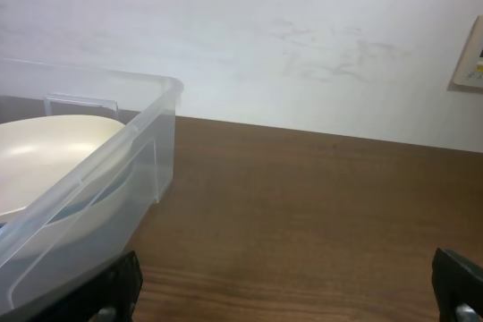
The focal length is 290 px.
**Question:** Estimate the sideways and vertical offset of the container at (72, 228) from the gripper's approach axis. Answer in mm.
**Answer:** Go 152 mm left and 61 mm down.

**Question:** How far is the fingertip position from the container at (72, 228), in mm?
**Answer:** Something like 190 mm.

